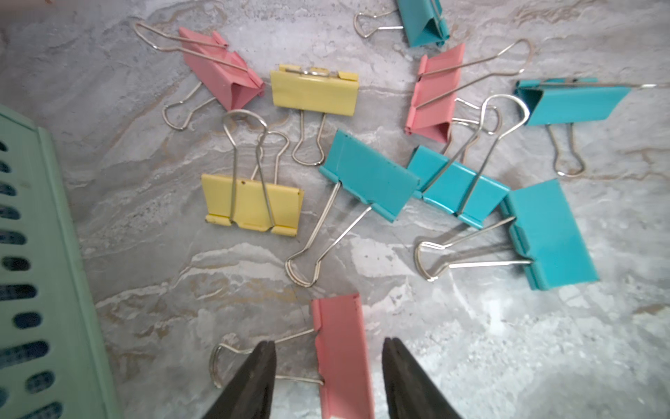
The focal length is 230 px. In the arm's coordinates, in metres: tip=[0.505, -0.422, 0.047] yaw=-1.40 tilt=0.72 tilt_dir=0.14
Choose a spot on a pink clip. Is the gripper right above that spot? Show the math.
Pink clip: at (233, 85)
Going straight down, the gripper lands at: (327, 334)
Offset right in the image ≈ -0.053 m
Offset up in the image ≈ 0.126 m
Image right, in the arm's axes = (cos(yaw), sin(yaw)) = (cos(-1.40), sin(-1.40)) = (0.170, -0.985)
Image up, in the arm's axes = (-sin(yaw), cos(yaw)) = (0.985, 0.170)
Move = offset right × image right + offset up × image up = -0.053 × (0.170, -0.985) + 0.126 × (0.985, 0.170) = (0.115, 0.074) m
Goal = tip + move = (0.505, -0.422) + (0.115, 0.074) = (0.620, -0.348) m
Distance to move = √(0.115² + 0.074²) = 0.137 m
Lined up (within 0.02 m)? 0.137 ≥ 0.02, so no
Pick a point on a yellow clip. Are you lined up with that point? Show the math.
Yellow clip: at (312, 89)
Going straight down, the gripper lands at: (327, 334)
Offset right in the image ≈ -0.009 m
Offset up in the image ≈ 0.120 m
Image right, in the arm's axes = (cos(yaw), sin(yaw)) = (cos(-1.40), sin(-1.40)) = (0.170, -0.985)
Image up, in the arm's axes = (-sin(yaw), cos(yaw)) = (0.985, 0.170)
Move = offset right × image right + offset up × image up = -0.009 × (0.170, -0.985) + 0.120 × (0.985, 0.170) = (0.117, 0.029) m
Goal = tip + move = (0.505, -0.422) + (0.117, 0.029) = (0.622, -0.393) m
Distance to move = √(0.117² + 0.029²) = 0.121 m
Lined up (within 0.02 m)? 0.121 ≥ 0.02, so no
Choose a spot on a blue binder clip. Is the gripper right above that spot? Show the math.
Blue binder clip: at (375, 179)
Going straight down, the gripper lands at: (327, 334)
Offset right in the image ≈ 0.024 m
Offset up in the image ≈ 0.071 m
Image right, in the arm's axes = (cos(yaw), sin(yaw)) = (cos(-1.40), sin(-1.40)) = (0.170, -0.985)
Image up, in the arm's axes = (-sin(yaw), cos(yaw)) = (0.985, 0.170)
Move = offset right × image right + offset up × image up = 0.024 × (0.170, -0.985) + 0.071 × (0.985, 0.170) = (0.074, -0.012) m
Goal = tip + move = (0.505, -0.422) + (0.074, -0.012) = (0.579, -0.434) m
Distance to move = √(0.074² + (-0.012)²) = 0.075 m
Lined up (within 0.02 m)? 0.075 ≥ 0.02, so no
